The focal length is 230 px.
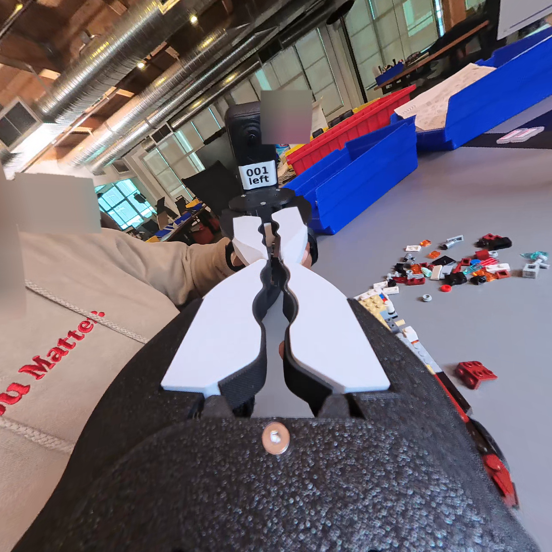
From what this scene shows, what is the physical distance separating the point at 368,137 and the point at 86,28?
4580 millimetres

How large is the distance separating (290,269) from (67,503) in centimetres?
9.7

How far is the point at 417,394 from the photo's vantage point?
0.202ft

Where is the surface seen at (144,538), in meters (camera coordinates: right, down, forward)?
(-0.021, 0.043, 0.038)

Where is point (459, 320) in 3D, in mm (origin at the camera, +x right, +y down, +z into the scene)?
(163, 39, 206)

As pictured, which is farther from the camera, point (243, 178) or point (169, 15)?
point (169, 15)

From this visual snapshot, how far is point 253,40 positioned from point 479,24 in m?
3.760

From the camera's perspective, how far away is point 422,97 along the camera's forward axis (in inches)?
23.70

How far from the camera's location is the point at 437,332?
0.679 feet

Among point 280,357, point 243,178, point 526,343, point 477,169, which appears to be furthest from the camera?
point 477,169

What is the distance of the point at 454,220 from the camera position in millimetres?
313

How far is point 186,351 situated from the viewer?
0.073 meters

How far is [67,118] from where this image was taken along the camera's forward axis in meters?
3.175

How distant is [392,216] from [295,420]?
0.432 m

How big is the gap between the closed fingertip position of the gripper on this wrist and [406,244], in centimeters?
26.1

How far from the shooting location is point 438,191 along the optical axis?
39.4 cm

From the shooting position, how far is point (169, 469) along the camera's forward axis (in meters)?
0.045

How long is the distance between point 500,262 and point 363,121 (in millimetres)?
668

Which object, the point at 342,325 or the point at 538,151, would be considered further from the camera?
the point at 538,151

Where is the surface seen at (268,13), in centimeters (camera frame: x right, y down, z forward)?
(-12.8, -442.4, 390.1)

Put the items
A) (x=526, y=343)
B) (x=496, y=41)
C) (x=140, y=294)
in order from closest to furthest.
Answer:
1. (x=526, y=343)
2. (x=140, y=294)
3. (x=496, y=41)

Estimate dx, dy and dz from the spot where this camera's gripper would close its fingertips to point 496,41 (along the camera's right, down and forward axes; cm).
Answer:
(233.4, -247.1, 230.5)

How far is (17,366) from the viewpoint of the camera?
18.4 centimetres

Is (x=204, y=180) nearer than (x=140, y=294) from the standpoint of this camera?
No

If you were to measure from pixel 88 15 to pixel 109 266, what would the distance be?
4.571m

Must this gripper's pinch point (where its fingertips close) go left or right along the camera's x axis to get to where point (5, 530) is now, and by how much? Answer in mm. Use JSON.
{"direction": "left", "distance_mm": 160}

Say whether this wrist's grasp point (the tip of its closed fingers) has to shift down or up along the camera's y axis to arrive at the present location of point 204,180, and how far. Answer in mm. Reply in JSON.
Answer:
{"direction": "up", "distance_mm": 505}
